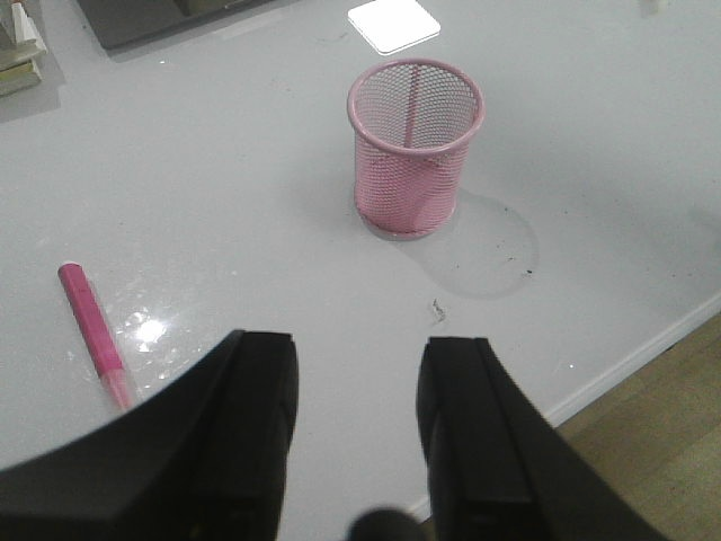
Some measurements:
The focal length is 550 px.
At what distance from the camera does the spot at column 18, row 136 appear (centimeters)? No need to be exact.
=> Estimated at 48 cm.
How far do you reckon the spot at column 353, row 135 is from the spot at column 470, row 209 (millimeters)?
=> My estimate is 123 mm.
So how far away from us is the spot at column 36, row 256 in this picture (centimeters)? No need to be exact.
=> I'd estimate 42 cm.
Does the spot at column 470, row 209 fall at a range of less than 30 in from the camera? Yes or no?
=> Yes
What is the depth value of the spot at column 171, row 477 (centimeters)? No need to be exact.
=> I'd say 7 cm.
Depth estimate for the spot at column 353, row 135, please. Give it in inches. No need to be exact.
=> Somewhere near 19 in.
